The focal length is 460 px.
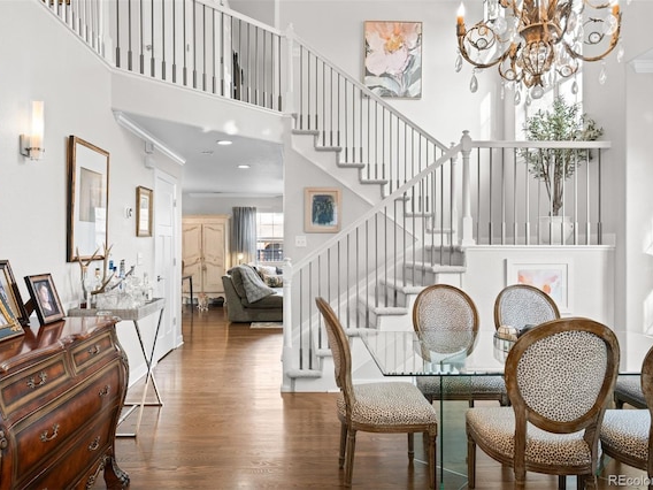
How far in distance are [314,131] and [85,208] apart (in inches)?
97.5

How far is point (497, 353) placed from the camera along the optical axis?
2.55 meters

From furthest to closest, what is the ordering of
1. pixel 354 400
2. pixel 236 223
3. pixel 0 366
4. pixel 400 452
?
pixel 236 223 → pixel 400 452 → pixel 354 400 → pixel 0 366

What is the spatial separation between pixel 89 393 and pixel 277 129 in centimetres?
350

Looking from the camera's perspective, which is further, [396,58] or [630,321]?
[396,58]

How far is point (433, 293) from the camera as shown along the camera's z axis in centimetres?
335

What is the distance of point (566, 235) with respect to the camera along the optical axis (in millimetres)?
4300

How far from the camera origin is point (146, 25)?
4.84 meters

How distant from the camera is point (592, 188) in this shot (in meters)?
4.56

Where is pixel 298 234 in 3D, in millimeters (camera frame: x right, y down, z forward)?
(-315, -122, 5087)

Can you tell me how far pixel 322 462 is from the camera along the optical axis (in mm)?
2780

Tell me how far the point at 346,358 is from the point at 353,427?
383mm

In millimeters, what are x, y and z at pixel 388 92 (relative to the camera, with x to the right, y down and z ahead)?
(843, -2096, 6348)

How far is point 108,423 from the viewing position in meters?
2.37

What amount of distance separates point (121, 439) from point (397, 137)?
437 centimetres

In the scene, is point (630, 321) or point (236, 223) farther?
point (236, 223)

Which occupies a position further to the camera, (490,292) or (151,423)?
(490,292)

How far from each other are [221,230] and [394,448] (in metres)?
7.83

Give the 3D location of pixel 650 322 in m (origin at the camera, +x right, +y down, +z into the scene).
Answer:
(2.82, 0.68, 4.09)

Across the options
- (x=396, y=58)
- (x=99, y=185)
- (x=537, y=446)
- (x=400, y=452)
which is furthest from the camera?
(x=396, y=58)

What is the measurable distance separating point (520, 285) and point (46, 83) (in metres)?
3.46

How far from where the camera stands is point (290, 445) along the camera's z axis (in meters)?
3.01

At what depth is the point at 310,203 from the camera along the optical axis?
508 cm
